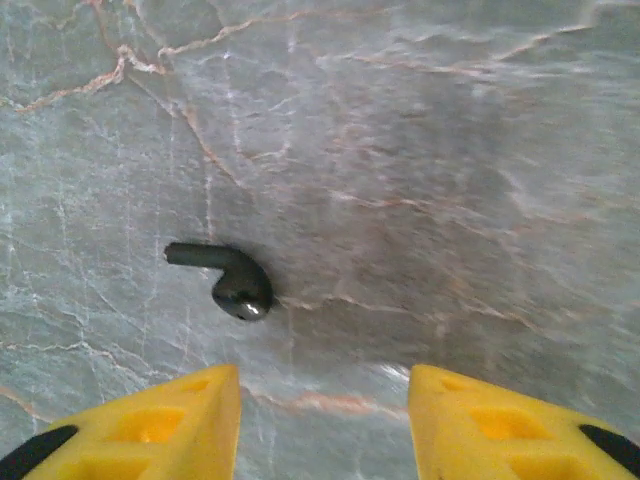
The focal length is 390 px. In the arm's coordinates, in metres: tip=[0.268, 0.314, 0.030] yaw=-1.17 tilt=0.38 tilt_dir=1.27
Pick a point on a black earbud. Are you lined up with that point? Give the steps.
Black earbud: at (225, 278)
Where the gripper would land: (338, 360)
Offset right in the picture ≈ -0.028 m
Offset up in the picture ≈ 0.023 m
Picture right, in the arm's axes = (cos(yaw), sin(yaw)) = (cos(-1.17), sin(-1.17)) = (0.390, -0.921)
Picture up, in the arm's axes = (-sin(yaw), cos(yaw)) = (0.921, 0.390)
Move = offset right * picture right + offset up * picture up = -0.028 * (0.390, -0.921) + 0.023 * (0.921, 0.390) = (0.010, 0.035) m
Goal = tip + move = (0.268, 0.314) + (0.010, 0.035) = (0.278, 0.349) m
Distance to move = sqrt(0.010^2 + 0.035^2) = 0.036 m
Lined up (within 0.02 m)? 0.036 >= 0.02, so no
